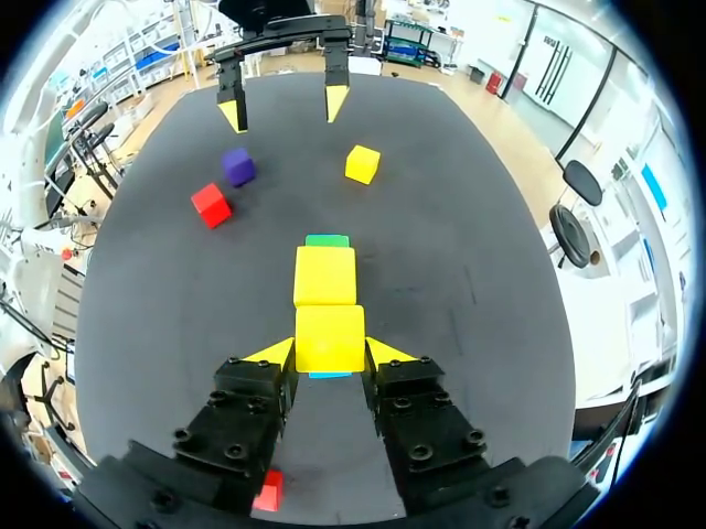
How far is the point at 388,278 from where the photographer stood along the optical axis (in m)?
0.213

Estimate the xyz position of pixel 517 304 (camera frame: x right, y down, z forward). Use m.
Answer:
(0.209, 0.056, 0.207)

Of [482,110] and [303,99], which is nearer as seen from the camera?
[303,99]

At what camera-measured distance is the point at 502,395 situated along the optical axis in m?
0.162

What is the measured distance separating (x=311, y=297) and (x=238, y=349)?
0.374 feet

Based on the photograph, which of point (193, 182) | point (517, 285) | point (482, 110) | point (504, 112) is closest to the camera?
point (517, 285)

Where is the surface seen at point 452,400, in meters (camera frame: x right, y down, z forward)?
(0.104, 0.131, 0.162)

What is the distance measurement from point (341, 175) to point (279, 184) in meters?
0.074

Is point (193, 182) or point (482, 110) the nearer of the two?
point (193, 182)

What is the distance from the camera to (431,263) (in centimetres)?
22.3

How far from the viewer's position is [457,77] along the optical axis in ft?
9.041

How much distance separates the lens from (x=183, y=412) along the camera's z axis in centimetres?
13.9

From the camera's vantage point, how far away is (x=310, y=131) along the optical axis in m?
0.306

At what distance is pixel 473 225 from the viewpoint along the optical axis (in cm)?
25.0

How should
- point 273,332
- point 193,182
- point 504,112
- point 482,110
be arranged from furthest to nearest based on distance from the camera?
1. point 504,112
2. point 482,110
3. point 193,182
4. point 273,332

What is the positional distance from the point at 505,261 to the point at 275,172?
11.93 inches

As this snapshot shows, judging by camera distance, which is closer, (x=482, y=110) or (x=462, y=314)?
(x=462, y=314)

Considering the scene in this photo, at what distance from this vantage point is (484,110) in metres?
2.178

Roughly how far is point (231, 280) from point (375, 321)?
0.447ft

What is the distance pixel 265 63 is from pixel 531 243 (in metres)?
3.796

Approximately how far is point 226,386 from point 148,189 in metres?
0.336

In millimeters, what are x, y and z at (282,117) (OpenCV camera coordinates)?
(-89, -227, 324)

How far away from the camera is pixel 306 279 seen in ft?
0.368
